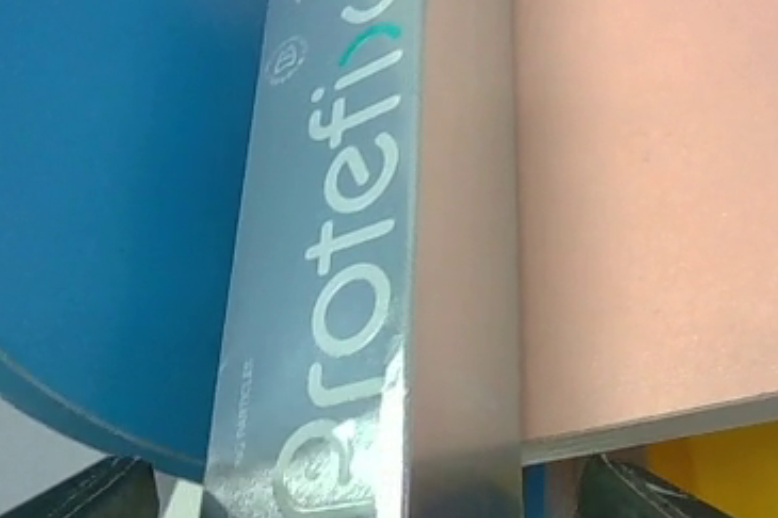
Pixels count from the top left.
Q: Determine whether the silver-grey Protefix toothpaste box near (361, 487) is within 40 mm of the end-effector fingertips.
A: Yes
